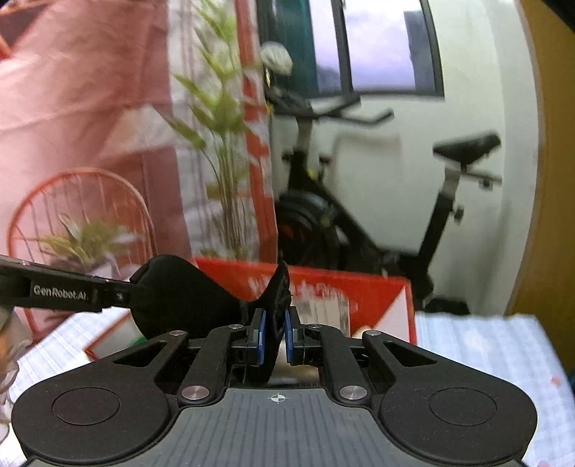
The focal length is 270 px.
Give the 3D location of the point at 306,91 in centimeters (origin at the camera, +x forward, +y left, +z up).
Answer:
(129.3, -16.7, 88.1)

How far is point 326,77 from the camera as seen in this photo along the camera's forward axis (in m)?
1.201

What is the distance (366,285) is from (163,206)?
0.585m

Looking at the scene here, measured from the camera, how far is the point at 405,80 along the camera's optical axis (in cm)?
94.9

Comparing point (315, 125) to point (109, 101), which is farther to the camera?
point (315, 125)

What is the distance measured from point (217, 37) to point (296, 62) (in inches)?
30.97

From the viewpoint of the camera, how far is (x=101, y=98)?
1.513 feet

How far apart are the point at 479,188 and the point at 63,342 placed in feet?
4.574

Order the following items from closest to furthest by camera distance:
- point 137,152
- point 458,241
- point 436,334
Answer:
point 436,334 → point 137,152 → point 458,241

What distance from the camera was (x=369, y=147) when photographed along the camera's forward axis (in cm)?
108.6

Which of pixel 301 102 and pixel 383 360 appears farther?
pixel 301 102

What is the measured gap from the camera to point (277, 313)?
135 mm

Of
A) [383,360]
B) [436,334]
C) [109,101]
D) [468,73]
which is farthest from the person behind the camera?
[468,73]

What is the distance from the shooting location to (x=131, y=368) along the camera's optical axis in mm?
61

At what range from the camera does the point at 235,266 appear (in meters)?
0.369

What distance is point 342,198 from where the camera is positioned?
1.251 metres

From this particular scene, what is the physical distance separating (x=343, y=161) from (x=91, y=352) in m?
1.218

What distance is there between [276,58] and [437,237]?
3.907ft

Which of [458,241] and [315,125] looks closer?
[458,241]

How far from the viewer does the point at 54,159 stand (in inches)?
16.37

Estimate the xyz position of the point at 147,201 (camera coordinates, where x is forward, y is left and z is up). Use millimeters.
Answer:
(644, 340, 130)

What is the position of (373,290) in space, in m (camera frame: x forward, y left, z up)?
(0.309, -0.118, -0.049)

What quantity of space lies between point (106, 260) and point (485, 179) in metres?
1.100
